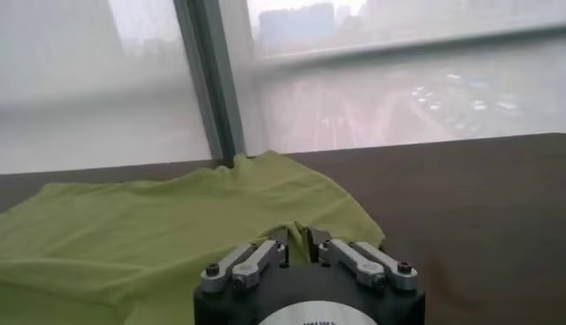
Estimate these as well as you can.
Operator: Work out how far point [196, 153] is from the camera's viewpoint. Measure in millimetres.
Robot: 830 millimetres
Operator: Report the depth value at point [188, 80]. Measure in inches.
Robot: 29.4 inches
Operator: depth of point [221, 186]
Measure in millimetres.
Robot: 486 millimetres
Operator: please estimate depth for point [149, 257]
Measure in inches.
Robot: 14.5 inches
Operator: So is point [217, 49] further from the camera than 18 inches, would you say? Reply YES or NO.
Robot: YES
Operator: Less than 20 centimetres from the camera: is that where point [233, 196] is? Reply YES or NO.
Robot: NO
